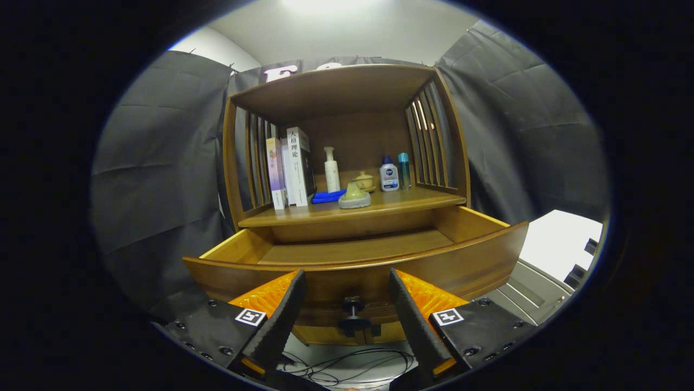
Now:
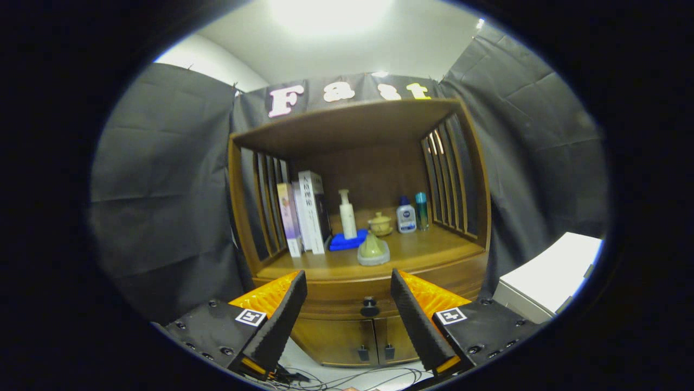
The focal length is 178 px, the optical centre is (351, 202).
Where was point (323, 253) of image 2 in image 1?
[306, 205]
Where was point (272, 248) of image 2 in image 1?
[257, 201]
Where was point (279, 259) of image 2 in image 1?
[262, 212]
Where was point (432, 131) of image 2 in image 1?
[414, 99]
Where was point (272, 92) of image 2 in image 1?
[266, 71]
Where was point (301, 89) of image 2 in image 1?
[295, 68]
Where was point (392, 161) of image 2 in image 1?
[377, 127]
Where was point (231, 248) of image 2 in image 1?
[217, 216]
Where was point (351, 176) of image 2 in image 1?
[337, 139]
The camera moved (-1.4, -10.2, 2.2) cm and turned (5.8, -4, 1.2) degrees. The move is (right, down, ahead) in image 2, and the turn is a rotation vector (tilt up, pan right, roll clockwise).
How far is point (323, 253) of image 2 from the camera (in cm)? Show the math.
In image 1: (306, 205)
Lens distortion: too large to triangulate
Estimated depth: about 48.4 cm
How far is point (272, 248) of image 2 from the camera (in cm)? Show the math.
In image 1: (257, 201)
Lens distortion: too large to triangulate
Estimated depth: about 46.1 cm
